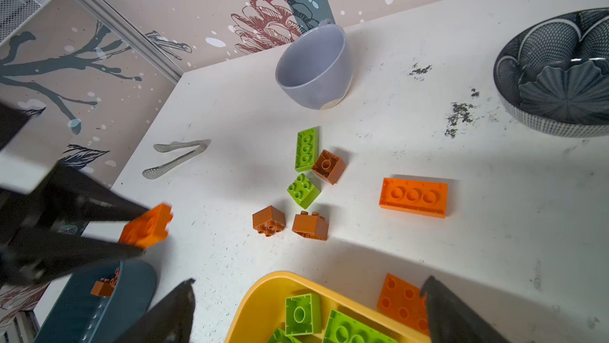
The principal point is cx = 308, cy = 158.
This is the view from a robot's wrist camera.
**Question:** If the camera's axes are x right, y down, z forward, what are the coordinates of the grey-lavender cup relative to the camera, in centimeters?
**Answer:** [0.7, -14.6, 39.7]

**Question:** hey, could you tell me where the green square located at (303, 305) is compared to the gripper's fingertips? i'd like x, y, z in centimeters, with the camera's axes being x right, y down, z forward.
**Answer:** [-0.7, 9.1, 14.4]

